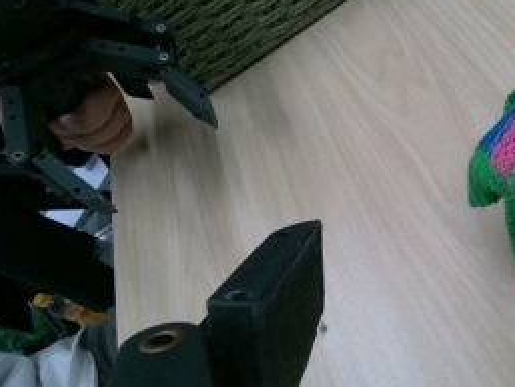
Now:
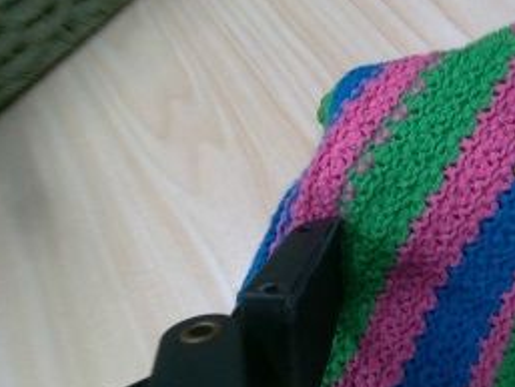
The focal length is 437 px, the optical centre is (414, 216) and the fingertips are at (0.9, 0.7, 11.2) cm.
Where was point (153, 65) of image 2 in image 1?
[372, 34]
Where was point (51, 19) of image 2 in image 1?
[307, 0]
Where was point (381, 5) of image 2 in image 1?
out of view
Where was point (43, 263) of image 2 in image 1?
[286, 155]
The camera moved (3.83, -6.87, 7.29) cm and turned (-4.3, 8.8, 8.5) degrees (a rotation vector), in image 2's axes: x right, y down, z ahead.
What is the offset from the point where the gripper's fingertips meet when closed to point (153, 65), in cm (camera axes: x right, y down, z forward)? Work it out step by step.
Same point in image 1: (372, 34)
Lens distortion: small
Without the rotation = (372, 34) rotated by (4.3, -8.8, -8.5) degrees = (269, 2)
Parallax in x = 269 - 153 = 116 px
Pixels from centre = 269 - 414 = -145 px
Depth = (focal length * move right - pixels from centre * move ahead) / parallax = (437 * 3.83 - (-145) * 7.29) / 116 = (1673.71 - (-1057.05)) / 116 = 2730.76 / 116 = 23.5 cm
Right of the camera ~ -14.2 cm
Down from the camera ~ -8.2 cm
From the fingertips = (right, down, depth) - fingertips = (-14.2, -8.2, 23.5) - (0.9, 0.7, 11.2) = (-15.1, -8.9, 12.3) cm
Between the fingers? no
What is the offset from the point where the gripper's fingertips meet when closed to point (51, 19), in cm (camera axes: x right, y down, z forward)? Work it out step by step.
Same point in image 1: (307, 0)
Lens distortion: small
Without the rotation = (307, 0) rotated by (4.3, -8.8, -8.5) degrees = (189, -31)
Parallax in x = 189 - 51 = 138 px
Pixels from centre = 189 - 414 = -225 px
Depth = (focal length * move right - pixels from centre * move ahead) / parallax = (437 * 3.83 - (-225) * 7.29) / 138 = (1673.71 - (-1640.25)) / 138 = 3313.96 / 138 = 24.0 cm
Right of the camera ~ -20.1 cm
Down from the camera ~ -10.9 cm
From the fingertips = (right, down, depth) - fingertips = (-20.1, -10.9, 24.0) - (0.9, 0.7, 11.2) = (-21.0, -11.6, 12.8) cm
Between the fingers? no
